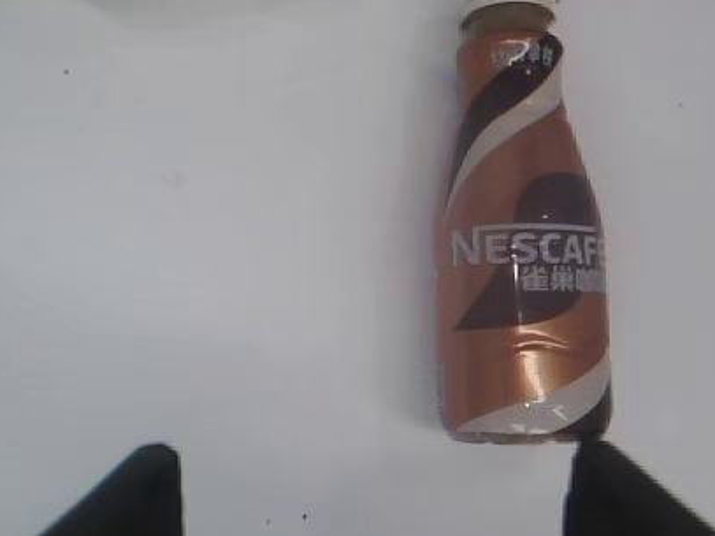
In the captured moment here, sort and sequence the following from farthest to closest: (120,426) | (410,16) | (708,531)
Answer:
(410,16)
(120,426)
(708,531)

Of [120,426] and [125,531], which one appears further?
[120,426]

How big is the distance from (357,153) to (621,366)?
12.9cm

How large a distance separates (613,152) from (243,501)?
7.59 inches

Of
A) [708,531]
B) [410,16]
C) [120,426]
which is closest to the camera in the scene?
[708,531]

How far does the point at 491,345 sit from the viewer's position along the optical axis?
27.1 cm

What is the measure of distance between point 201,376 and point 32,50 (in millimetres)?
130

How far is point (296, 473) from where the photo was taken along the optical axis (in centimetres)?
30.9

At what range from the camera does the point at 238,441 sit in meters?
0.307

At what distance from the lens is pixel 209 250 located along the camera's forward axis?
31.1cm

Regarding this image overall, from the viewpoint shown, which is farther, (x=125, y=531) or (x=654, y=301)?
(x=654, y=301)

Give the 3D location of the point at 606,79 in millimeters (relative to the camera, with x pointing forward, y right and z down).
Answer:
(341, 98, -74)

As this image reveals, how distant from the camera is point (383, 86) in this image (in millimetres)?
327

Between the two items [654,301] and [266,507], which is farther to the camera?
[654,301]

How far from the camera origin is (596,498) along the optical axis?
0.344 feet

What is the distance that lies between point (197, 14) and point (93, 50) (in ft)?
0.128

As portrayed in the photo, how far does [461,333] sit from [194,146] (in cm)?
11.8

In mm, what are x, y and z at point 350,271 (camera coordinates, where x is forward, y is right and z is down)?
(318, -3, 1)

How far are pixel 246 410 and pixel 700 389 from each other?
17.4 cm

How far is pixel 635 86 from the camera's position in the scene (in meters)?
0.343

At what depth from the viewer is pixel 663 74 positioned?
1.131 feet

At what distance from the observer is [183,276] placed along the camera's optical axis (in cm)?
30.9

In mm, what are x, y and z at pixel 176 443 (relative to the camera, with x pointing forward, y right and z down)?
(303, -64, 62)
